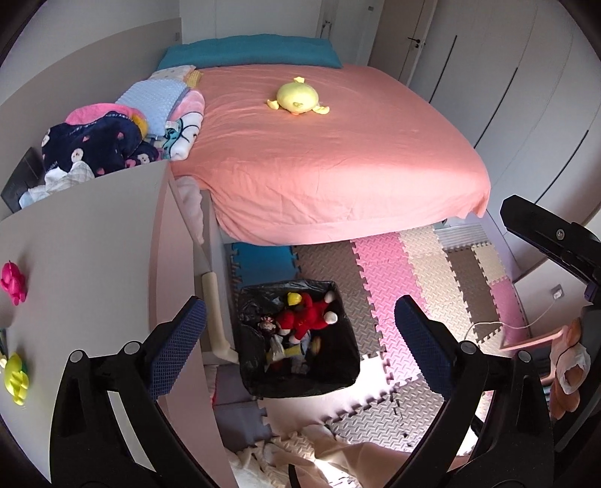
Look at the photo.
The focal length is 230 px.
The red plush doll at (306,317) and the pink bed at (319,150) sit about 0.554 metres from each other.
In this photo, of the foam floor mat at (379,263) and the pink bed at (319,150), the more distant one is the foam floor mat.
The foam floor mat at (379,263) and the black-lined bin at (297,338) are 0.537 metres apart.
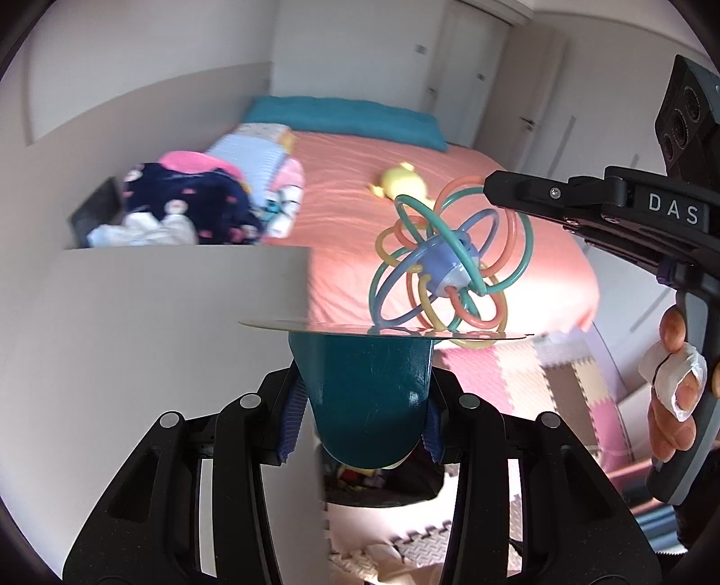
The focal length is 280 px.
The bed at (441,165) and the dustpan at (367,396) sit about 1.654 metres from each other.
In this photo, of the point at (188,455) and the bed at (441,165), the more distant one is the bed at (441,165).
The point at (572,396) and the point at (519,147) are 2.249 metres apart.
